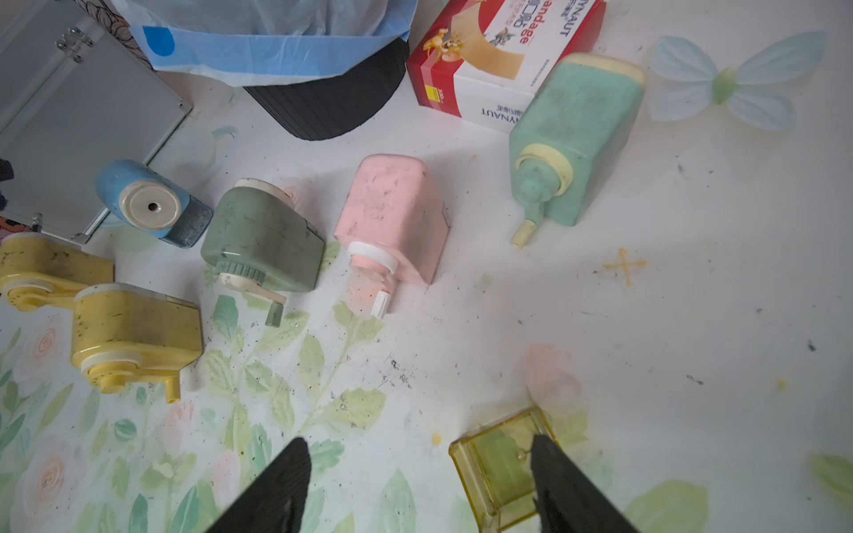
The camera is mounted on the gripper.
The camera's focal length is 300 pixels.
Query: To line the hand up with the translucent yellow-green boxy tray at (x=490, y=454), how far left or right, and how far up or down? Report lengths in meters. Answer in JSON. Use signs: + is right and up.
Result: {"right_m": 0.046, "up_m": -0.095}
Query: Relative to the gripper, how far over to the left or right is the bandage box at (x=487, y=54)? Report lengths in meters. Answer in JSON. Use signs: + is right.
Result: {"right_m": 0.054}
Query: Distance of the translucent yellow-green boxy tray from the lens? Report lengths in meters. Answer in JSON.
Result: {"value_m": 0.195}
